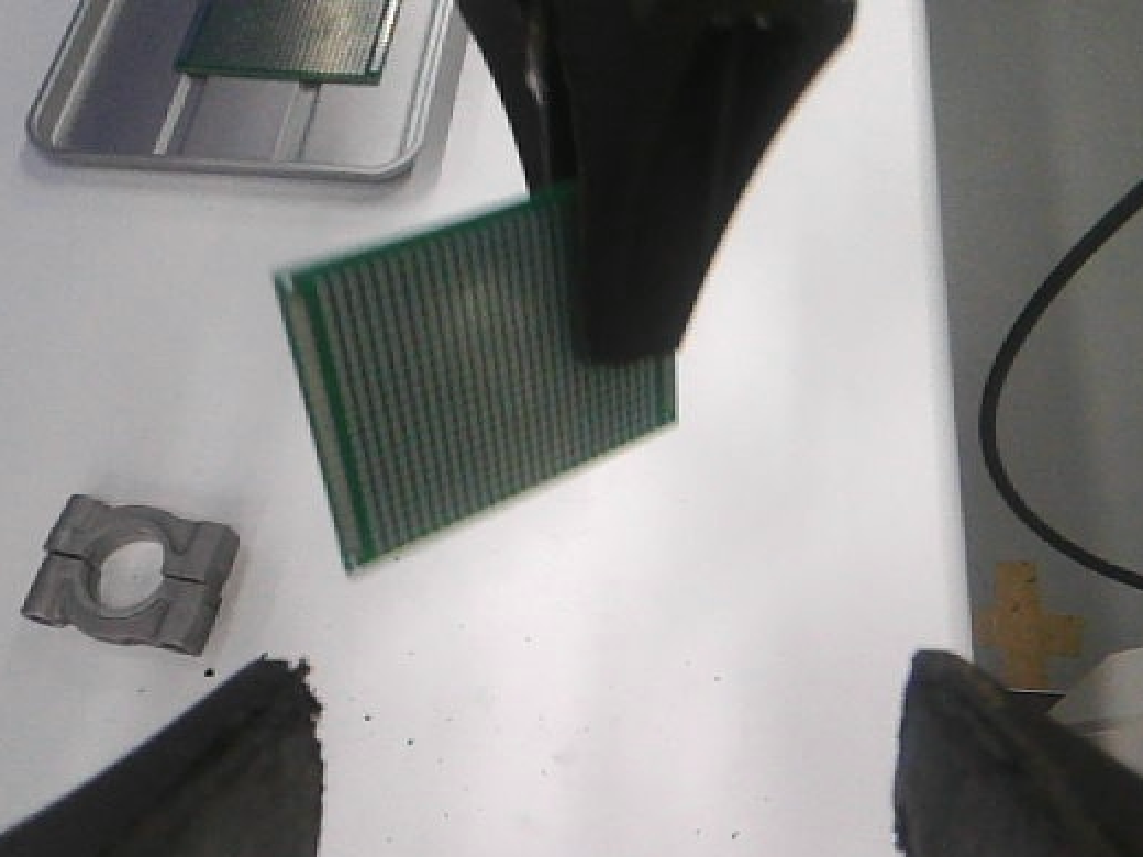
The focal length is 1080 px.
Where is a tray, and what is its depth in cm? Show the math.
Position in the image: (220, 150)
Opposite edges: (42, 90), (453, 90)
Span in the image = 453 - 42 = 411 px
Real span ≈ 15.2 cm
Distance from the camera = focal length × real span / span in the image = 1080 × 15.2 / 411 = 39.9 cm
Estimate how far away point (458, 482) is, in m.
0.174
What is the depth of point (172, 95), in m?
0.411
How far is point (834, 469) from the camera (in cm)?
33.0
